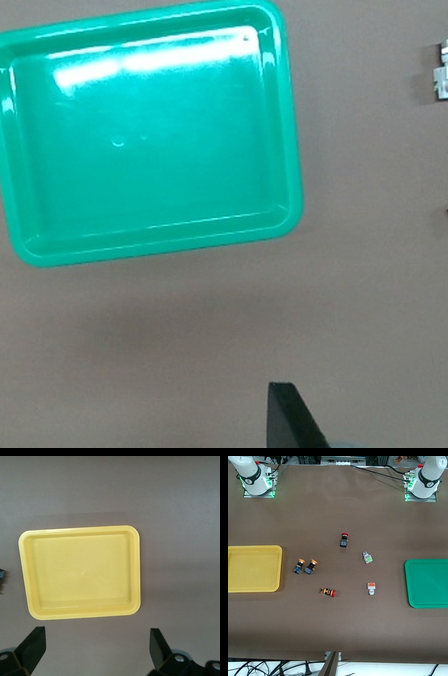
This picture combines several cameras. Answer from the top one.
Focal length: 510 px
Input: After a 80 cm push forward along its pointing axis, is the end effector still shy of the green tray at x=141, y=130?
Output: no
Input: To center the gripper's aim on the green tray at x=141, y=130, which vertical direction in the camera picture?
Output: Move up in the image.
